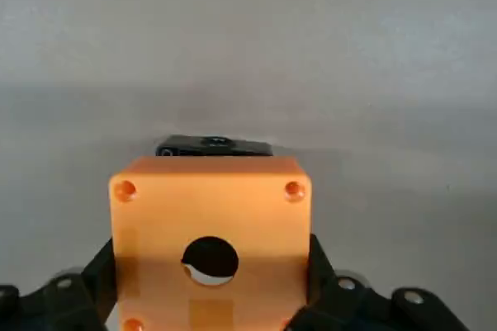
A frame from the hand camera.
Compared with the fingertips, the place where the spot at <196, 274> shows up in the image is lower.
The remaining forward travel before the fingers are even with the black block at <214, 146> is 4.4 cm.
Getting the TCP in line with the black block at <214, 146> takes 0.5 cm left and 4.0 cm up.
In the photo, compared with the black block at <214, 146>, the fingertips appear lower.
